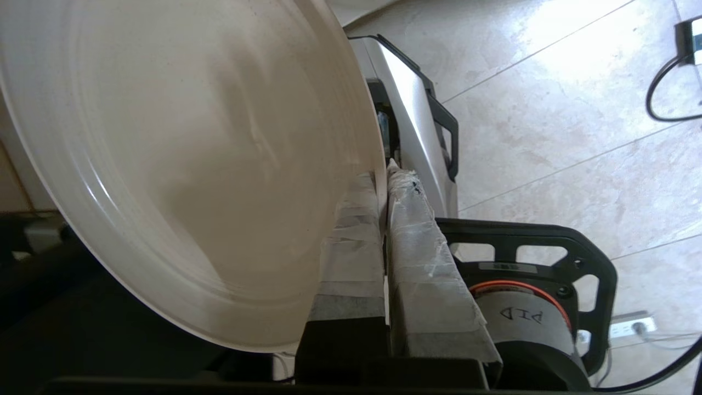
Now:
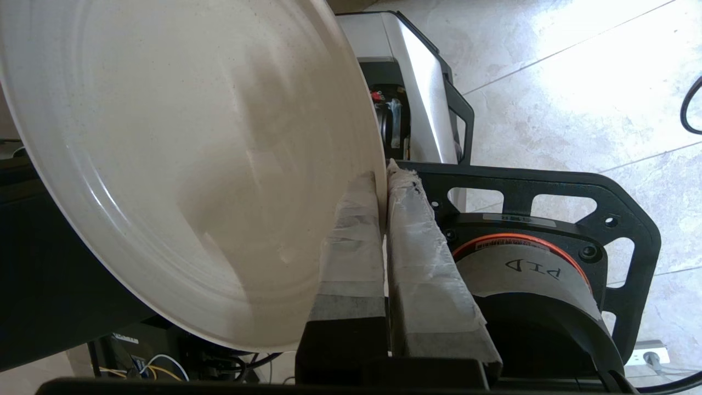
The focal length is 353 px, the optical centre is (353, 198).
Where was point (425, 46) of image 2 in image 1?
[406, 65]
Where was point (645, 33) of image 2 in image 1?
[608, 33]
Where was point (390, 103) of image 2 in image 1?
[378, 115]
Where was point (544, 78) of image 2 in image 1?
[519, 80]
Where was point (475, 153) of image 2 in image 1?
[462, 155]
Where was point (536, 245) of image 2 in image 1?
[522, 290]
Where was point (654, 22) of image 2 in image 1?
[614, 23]
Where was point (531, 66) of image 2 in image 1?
[506, 70]
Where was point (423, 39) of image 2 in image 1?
[404, 58]
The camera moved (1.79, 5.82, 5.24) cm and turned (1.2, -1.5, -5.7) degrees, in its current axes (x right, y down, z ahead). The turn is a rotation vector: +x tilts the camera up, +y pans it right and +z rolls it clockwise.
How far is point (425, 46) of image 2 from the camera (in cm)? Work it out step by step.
Same point in image 1: (406, 65)
Lens distortion: small
Corrected for the turn = (406, 65) rotated by (-1.2, 1.5, 5.7) degrees = (428, 79)
Shift in y = 79 − 46 = 33 px
Pixels from centre = 79 − 198 = -119 px
Depth = (focal length × move down − pixels from centre × move ahead) / shift = (353 × 5.82 − (-119) × 5.24) / 33 = (2054.46 − (-623.56)) / 33 = 2678.02 / 33 = 81.2 cm
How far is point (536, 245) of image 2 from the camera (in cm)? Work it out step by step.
Same point in image 1: (522, 290)
Lens distortion: small
Corrected for the turn = (522, 290) rotated by (-1.2, 1.5, 5.7) degrees = (524, 316)
Shift in y = 316 − 245 = 71 px
Pixels from centre = 316 − 198 = 118 px
Depth = (focal length × move down − pixels from centre × move ahead) / shift = (353 × 5.82 − 118 × 5.24) / 71 = (2054.46 − 618.32) / 71 = 1436.14 / 71 = 20.2 cm
